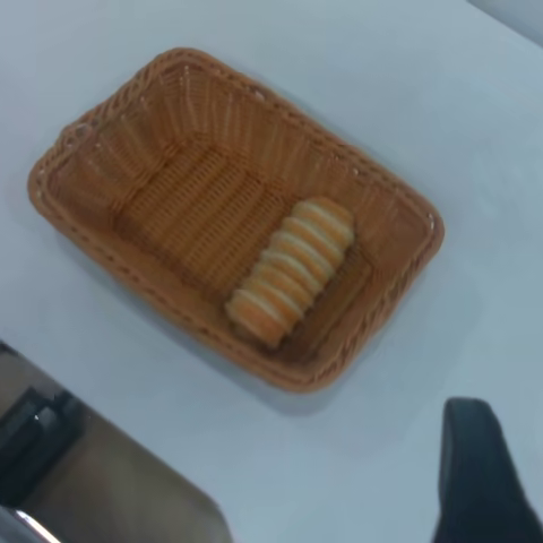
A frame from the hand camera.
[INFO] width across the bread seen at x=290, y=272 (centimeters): 6
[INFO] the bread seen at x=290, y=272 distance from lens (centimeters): 56
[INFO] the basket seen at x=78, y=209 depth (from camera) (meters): 0.58
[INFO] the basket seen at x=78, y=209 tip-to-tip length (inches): 12
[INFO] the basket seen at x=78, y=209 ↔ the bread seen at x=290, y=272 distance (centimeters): 18
